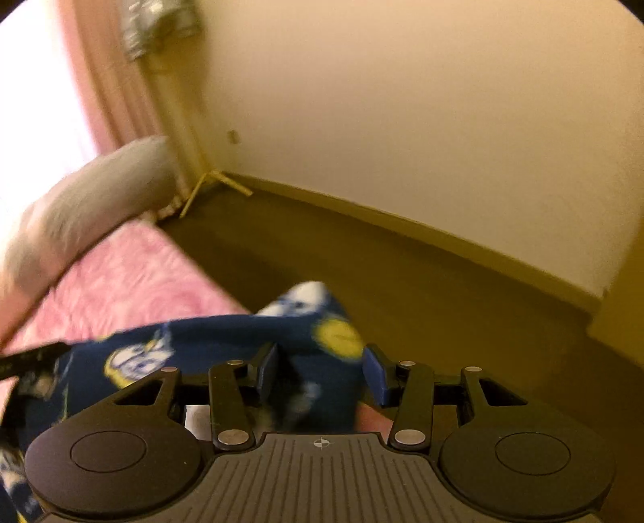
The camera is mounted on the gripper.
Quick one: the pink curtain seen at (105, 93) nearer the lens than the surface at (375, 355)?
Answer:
No
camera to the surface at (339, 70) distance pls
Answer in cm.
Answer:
Approx. 85.0 cm
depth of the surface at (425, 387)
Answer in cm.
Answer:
Approx. 7.8 cm
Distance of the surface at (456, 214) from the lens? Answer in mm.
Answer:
Approx. 988 mm
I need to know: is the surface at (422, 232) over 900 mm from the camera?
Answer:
Yes
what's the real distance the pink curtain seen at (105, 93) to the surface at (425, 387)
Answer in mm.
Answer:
Approx. 1819 mm
